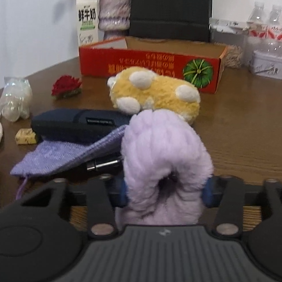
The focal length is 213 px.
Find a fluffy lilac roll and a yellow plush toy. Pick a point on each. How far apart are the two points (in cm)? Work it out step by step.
Fluffy lilac roll: pixel (165, 153), depth ≈ 9.5 cm
Yellow plush toy: pixel (155, 93), depth ≈ 21.0 cm
Gap in the image plane ≈ 4.1 cm
Depth gap = 21.0 - 9.5 = 11.5 cm
Straight-line distance = √(gap in the image plane² + depth gap²) = √(4.1² + 11.5²) = 12.2 cm
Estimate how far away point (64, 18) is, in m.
0.809
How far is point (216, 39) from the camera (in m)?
0.605
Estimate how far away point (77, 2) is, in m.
0.588
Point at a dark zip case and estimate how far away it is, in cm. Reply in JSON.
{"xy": [79, 125], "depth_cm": 20.7}
